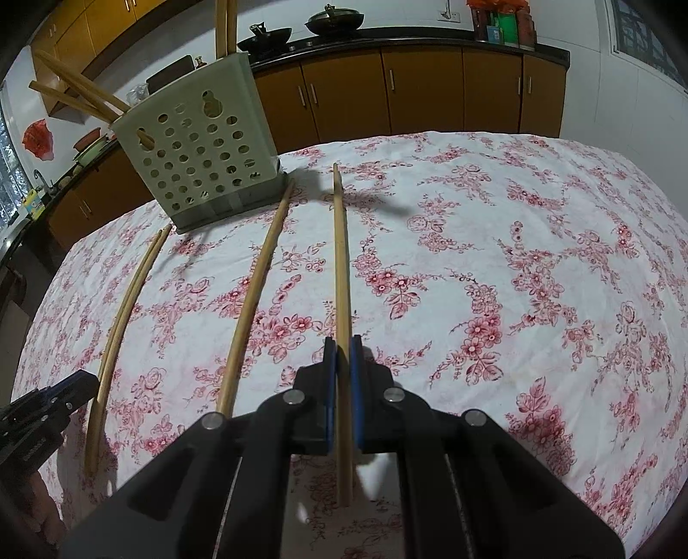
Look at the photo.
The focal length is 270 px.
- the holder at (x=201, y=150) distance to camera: 18 centimeters
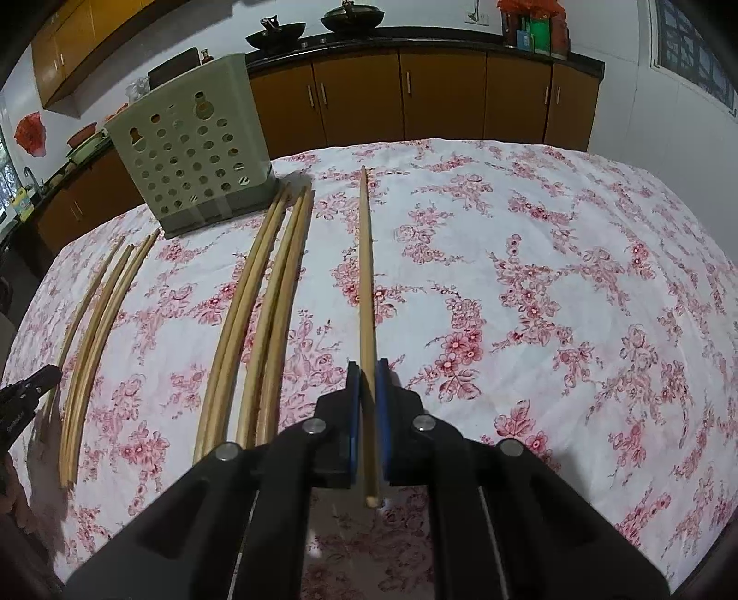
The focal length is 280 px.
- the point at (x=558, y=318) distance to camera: 14 centimeters
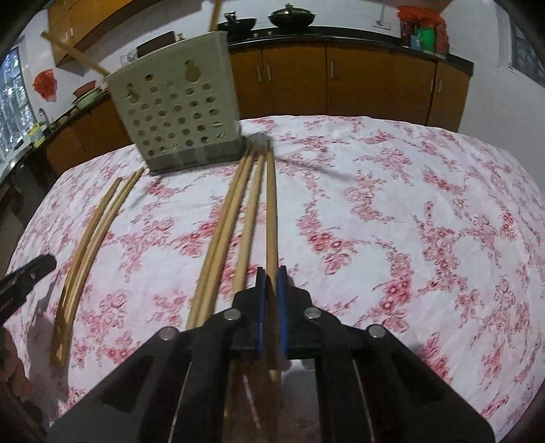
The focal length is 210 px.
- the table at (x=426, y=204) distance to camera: 16 centimeters
